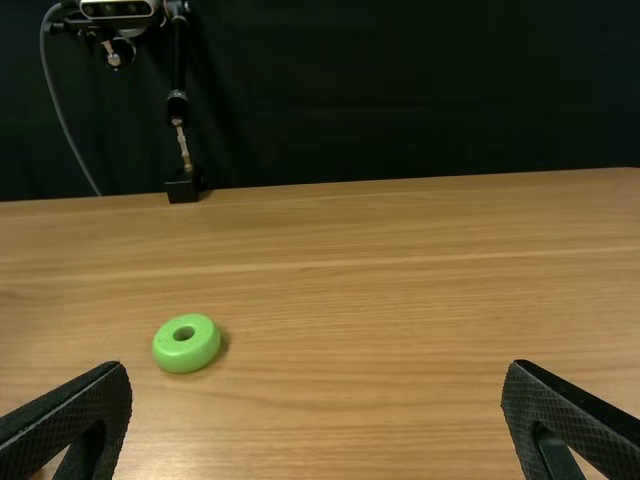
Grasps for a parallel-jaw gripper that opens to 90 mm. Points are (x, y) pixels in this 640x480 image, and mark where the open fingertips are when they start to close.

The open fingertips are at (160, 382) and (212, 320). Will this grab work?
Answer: Yes

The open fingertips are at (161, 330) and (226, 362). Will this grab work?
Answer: Yes

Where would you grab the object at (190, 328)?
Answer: [[142, 366], [232, 332]]

